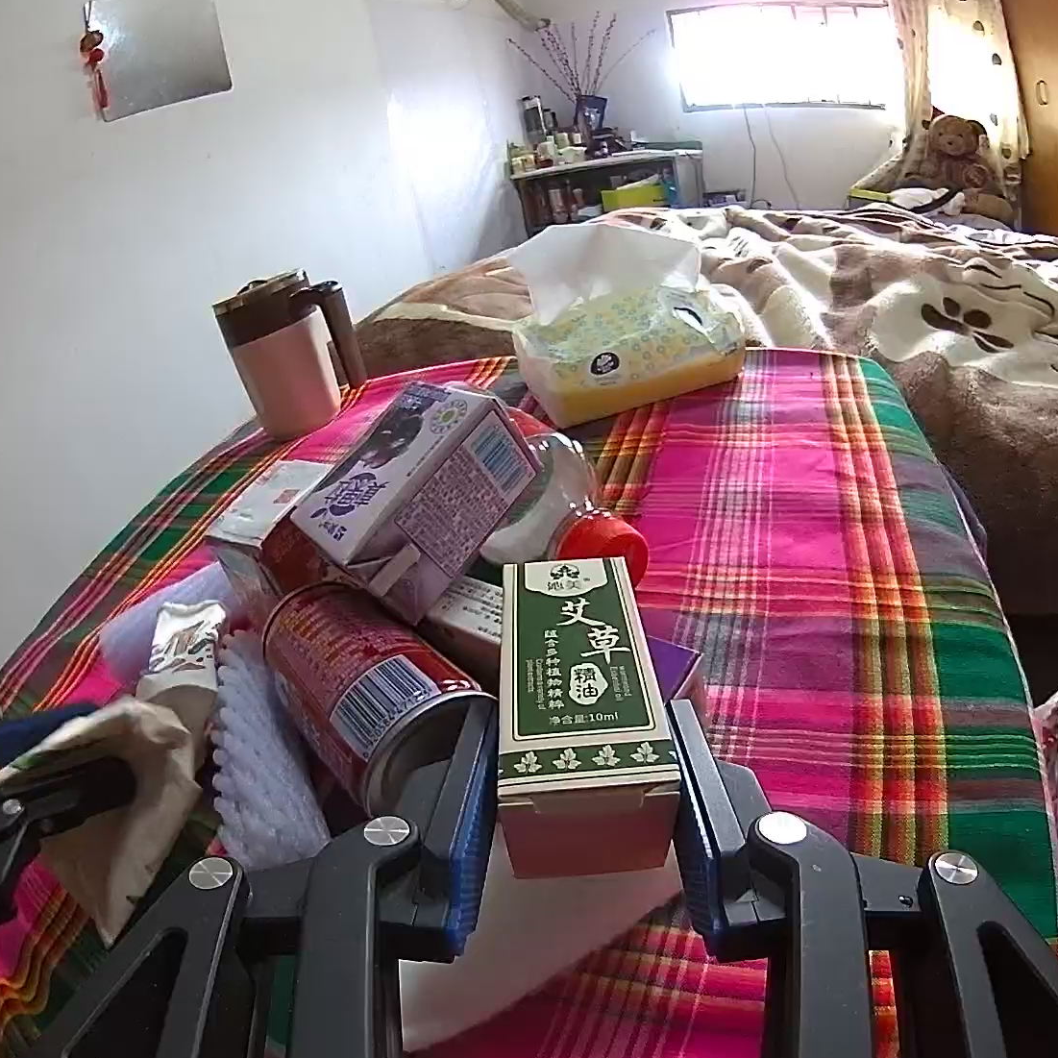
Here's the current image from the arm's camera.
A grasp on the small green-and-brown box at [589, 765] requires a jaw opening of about 3 cm.
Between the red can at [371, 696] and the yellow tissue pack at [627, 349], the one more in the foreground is the red can.
